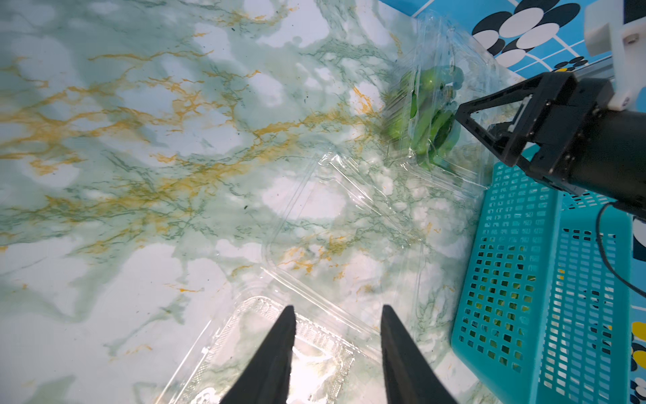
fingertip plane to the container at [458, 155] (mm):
261
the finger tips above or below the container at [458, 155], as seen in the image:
below
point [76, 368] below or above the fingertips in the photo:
below
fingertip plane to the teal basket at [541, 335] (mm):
68
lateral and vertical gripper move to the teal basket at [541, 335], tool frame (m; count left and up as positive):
(-0.195, -0.122)
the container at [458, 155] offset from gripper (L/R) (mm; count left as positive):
-187
